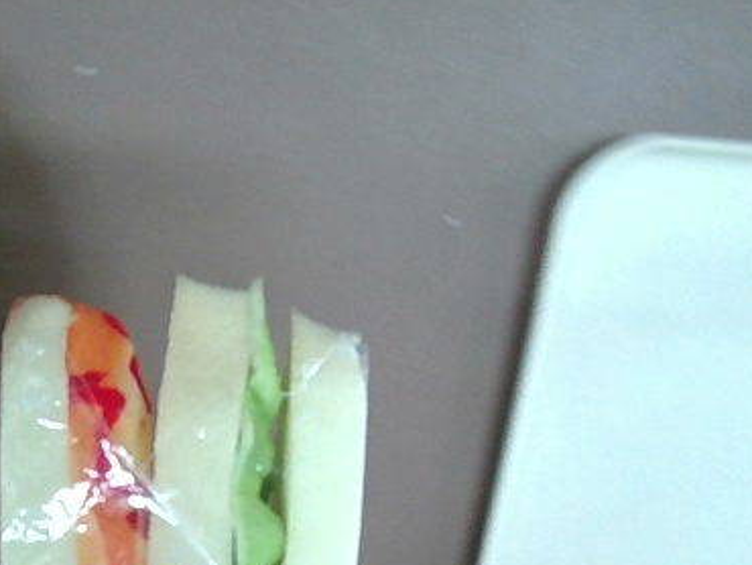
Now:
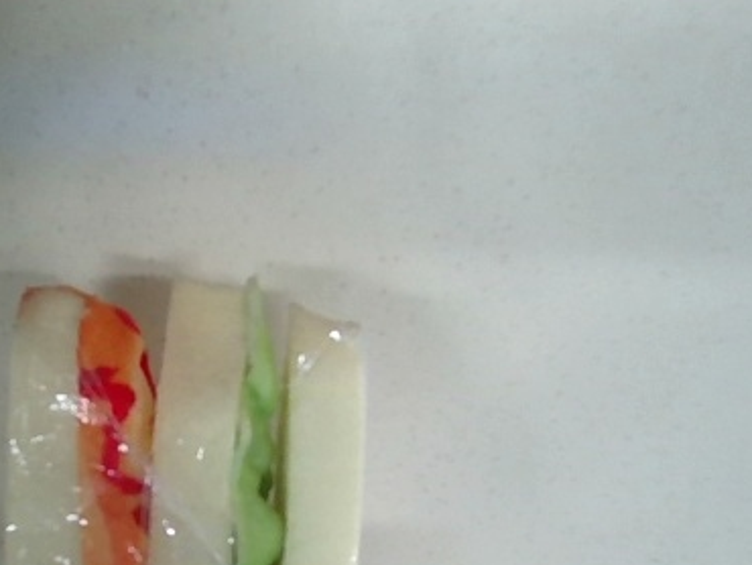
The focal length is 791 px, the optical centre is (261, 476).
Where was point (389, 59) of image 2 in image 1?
out of view
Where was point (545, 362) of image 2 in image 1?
out of view
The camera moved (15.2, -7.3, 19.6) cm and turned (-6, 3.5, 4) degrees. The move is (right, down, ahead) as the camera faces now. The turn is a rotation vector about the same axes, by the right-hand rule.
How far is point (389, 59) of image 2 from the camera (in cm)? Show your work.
In image 1: out of view, so can't triangulate
Estimated depth: about 12.0 cm
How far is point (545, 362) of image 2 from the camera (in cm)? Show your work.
In image 1: out of view, so can't triangulate
Estimated depth: about 15.2 cm
